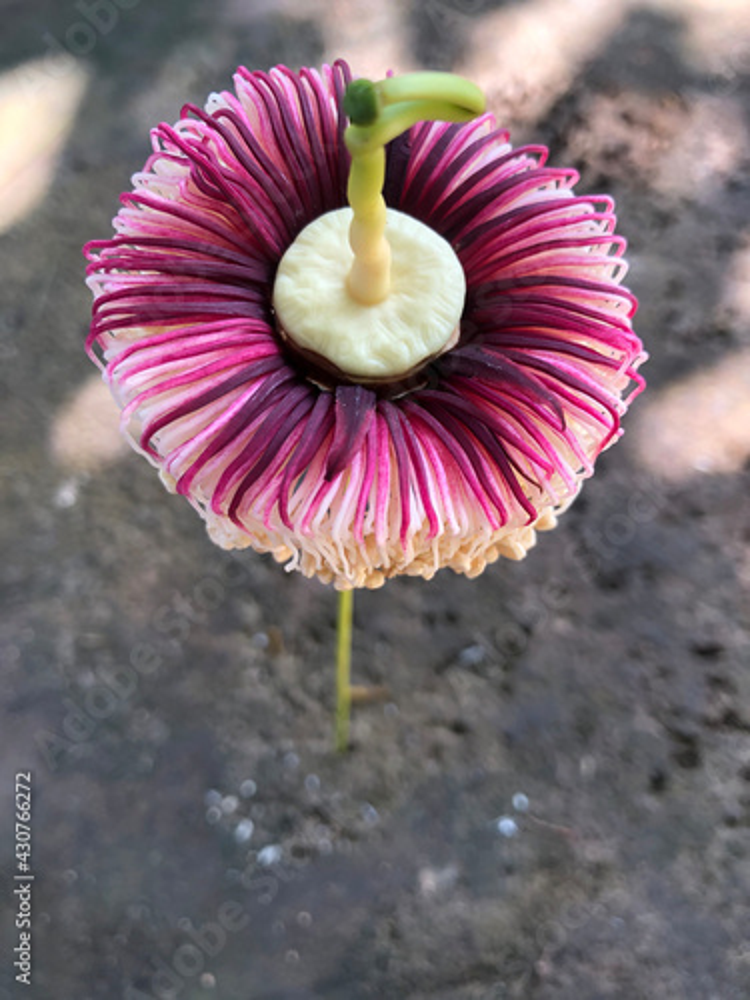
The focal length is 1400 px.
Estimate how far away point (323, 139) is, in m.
0.144
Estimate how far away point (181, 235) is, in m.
0.138
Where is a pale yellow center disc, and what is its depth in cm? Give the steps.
Position in the image: (379, 323)
Edge pixels: (275, 289), (463, 307)
Size in the image = √((463 - 275)² + (307 - 289)²) = 189 px
Physical size ≈ 1.8 cm
Distance from the camera = focal length · physical size / size in the image = 1400 · 1.8 / 189 = 13.3 cm
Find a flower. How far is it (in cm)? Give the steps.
Position in the image: (337, 427)
Edge pixels: (93, 243), (613, 439)
Size in the image = √((613 - 93)² + (439 - 243)²) = 556 px
Physical size ≈ 5.3 cm
Distance from the camera = focal length · physical size / size in the image = 1400 · 5.3 / 556 = 13.3 cm
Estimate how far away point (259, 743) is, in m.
0.197
